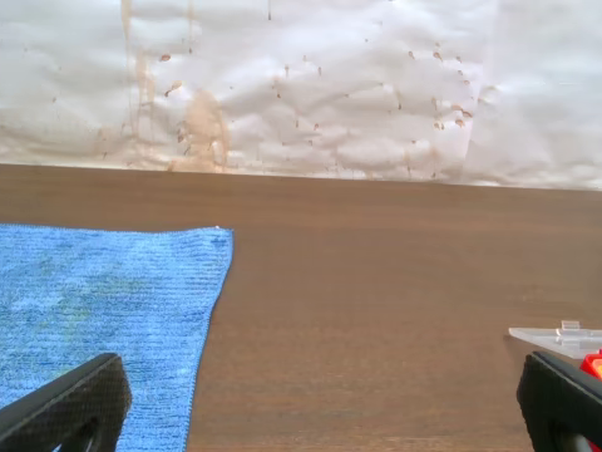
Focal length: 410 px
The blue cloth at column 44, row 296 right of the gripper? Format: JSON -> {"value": false}
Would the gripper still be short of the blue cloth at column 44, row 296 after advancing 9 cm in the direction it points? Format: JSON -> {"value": true}
